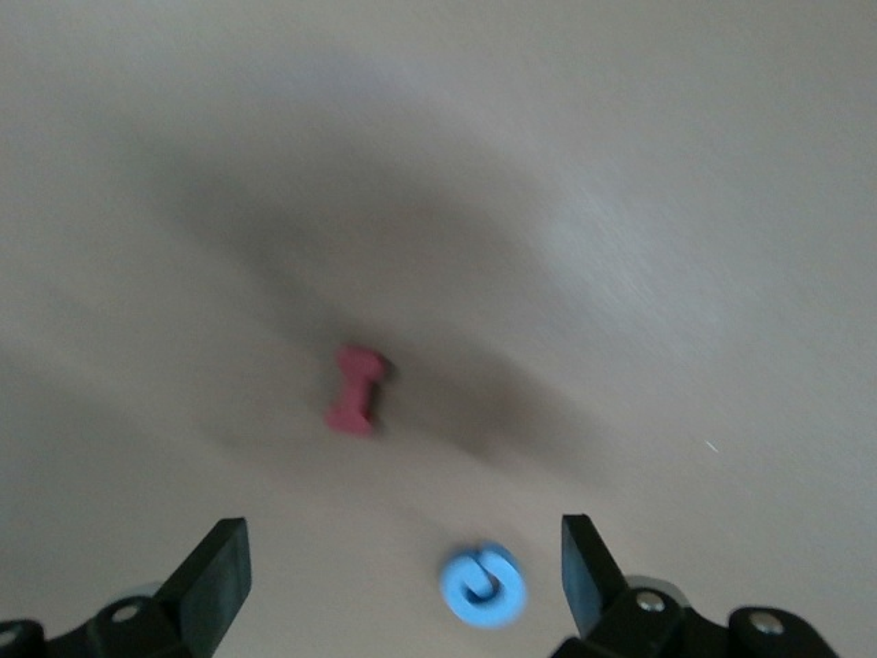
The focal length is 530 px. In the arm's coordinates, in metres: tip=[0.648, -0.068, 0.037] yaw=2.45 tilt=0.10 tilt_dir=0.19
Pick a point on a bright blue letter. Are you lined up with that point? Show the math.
Bright blue letter: pixel (483, 588)
Going straight down, the gripper lands at: (418, 467)
Gap right in the picture ~ 0.025 m
Gap up in the picture ~ -0.048 m
Picture right, in the arm's axes = (cos(yaw), sin(yaw)) = (cos(2.45), sin(2.45)) = (-0.770, 0.638)
Picture up, in the arm's axes = (-sin(yaw), cos(yaw)) = (-0.638, -0.770)
Move = gap right * picture right + gap up * picture up = 0.025 * (-0.770, 0.638) + (-0.048) * (-0.638, -0.770) = (0.011, 0.053) m
Goal = tip + move = (0.648, -0.068) + (0.011, 0.053) = (0.659, -0.015) m
Distance to move = sqrt(0.011**2 + 0.053**2) = 0.054 m
Lined up (within 0.02 m)? 0.054 >= 0.02, so no
